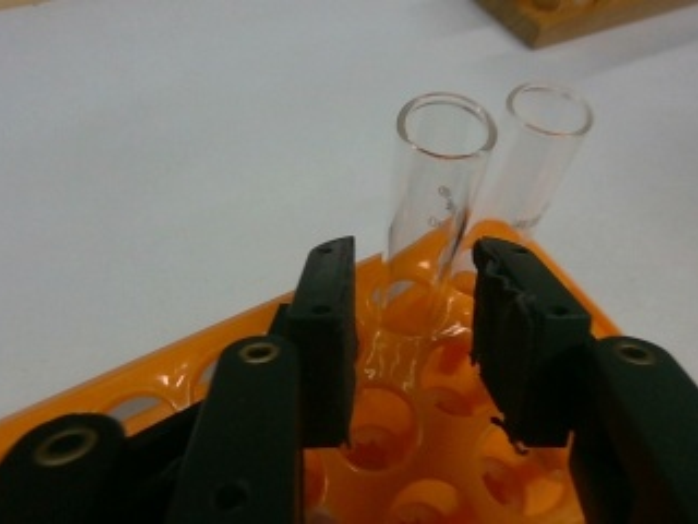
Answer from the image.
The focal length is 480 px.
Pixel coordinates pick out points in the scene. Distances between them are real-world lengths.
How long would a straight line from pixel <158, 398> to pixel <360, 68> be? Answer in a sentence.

Pixel <158, 398> and pixel <360, 68> sit about 0.209 meters from each other.

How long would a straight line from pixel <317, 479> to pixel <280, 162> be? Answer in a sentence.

Pixel <317, 479> and pixel <280, 162> sit about 0.151 meters from each other.

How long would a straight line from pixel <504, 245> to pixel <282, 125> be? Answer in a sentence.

Pixel <504, 245> and pixel <282, 125> sit about 0.163 meters from each other.

